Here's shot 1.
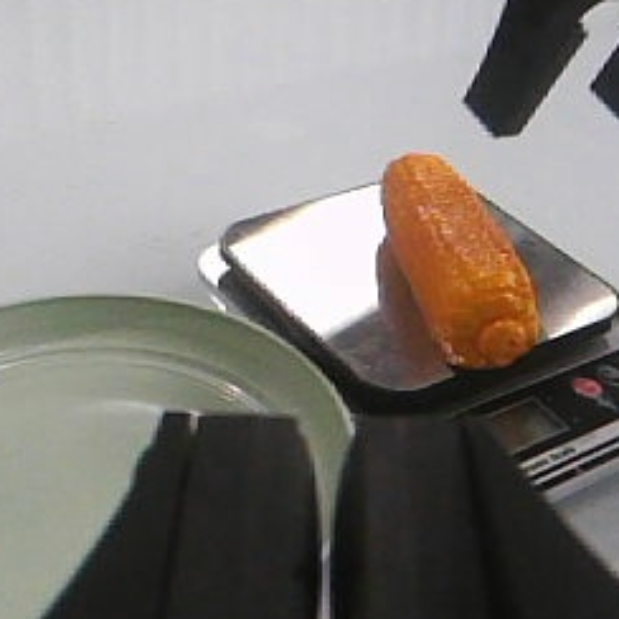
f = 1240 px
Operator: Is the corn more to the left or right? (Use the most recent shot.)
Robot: Right
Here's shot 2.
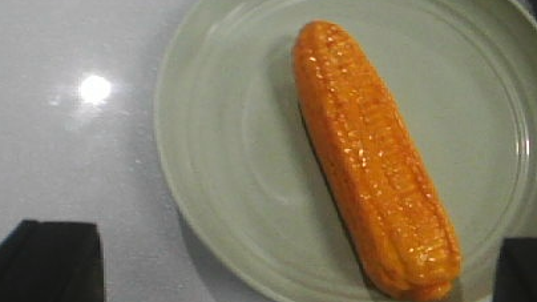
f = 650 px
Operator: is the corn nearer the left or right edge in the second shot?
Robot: Right
